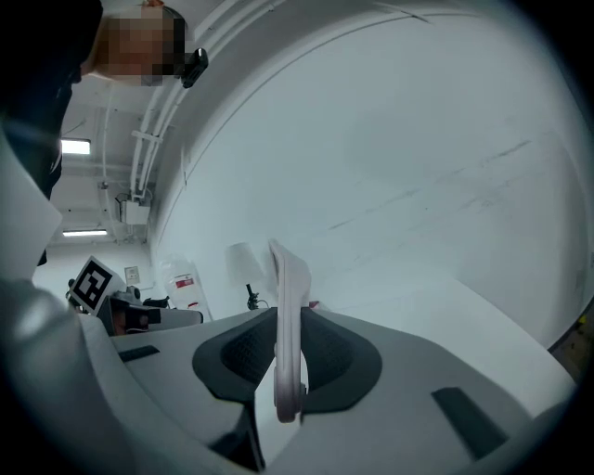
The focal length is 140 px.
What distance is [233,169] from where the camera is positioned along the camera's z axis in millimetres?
794

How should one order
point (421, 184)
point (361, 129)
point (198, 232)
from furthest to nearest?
point (198, 232) → point (361, 129) → point (421, 184)

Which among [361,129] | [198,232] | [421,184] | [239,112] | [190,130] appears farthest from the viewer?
[190,130]

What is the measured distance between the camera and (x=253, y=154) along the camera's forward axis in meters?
0.703

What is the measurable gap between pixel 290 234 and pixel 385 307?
456 millimetres

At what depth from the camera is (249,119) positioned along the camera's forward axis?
733mm

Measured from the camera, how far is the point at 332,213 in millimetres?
500

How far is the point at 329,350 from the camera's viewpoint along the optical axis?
0.212 feet

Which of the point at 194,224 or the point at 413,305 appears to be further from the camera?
the point at 194,224

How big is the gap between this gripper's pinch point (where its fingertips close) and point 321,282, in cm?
45.0

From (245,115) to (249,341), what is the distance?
117.4cm

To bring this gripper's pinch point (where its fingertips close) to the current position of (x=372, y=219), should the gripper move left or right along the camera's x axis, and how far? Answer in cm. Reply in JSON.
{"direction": "right", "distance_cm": 26.0}

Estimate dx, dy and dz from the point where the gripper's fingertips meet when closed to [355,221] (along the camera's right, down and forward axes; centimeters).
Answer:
(21.1, -10.7, 35.3)

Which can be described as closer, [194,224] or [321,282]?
[321,282]

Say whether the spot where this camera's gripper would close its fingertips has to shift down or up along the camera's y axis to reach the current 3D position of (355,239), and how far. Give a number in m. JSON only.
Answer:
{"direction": "up", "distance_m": 0.043}

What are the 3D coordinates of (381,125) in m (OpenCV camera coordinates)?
(0.313, -0.409, 0.388)

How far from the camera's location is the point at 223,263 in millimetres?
863

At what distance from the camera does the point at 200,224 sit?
102.6 centimetres

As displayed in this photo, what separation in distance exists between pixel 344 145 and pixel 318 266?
48.1 cm

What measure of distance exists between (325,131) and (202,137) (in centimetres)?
127.7

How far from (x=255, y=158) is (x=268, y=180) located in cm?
18.5

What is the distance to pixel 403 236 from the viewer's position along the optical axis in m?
0.382

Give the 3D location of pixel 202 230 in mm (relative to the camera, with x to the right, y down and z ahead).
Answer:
(-759, -52, 1012)

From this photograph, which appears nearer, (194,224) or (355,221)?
(355,221)

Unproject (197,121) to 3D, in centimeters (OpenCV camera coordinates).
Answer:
(-115.8, -135.2, 114.6)

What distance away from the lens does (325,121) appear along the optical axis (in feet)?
1.625

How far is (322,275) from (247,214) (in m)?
0.495
